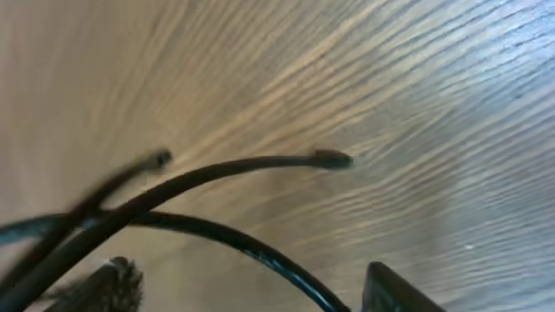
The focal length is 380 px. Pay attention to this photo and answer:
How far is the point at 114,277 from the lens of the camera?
0.081 meters

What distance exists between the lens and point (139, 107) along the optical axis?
0.378 meters

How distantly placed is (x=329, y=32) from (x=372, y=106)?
0.174 feet

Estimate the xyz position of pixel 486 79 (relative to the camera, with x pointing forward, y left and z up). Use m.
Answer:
(0.186, -0.100, 0.037)

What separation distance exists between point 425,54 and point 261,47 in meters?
0.113

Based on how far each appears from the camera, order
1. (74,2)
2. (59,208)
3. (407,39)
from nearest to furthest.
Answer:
(407,39) → (74,2) → (59,208)

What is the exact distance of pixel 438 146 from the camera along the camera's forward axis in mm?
206

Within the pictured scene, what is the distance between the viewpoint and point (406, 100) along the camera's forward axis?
212 mm

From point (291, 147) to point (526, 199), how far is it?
0.137 m

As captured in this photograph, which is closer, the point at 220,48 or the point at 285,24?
the point at 285,24

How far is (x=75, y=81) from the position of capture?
45.7cm

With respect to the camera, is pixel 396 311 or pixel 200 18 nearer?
pixel 396 311

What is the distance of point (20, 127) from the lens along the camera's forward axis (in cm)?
61.5

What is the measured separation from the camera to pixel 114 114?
16.17 inches

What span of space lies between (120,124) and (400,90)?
0.307m

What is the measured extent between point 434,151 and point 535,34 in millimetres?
70

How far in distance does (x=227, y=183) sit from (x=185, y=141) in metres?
0.059

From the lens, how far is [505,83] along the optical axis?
0.598 feet

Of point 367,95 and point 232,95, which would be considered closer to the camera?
point 367,95

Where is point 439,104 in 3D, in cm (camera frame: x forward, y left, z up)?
(20.2, -8.4, 2.7)

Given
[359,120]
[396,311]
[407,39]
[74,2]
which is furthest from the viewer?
[74,2]

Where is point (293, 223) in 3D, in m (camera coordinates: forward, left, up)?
(0.278, -0.011, -0.048)

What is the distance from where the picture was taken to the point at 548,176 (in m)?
0.179
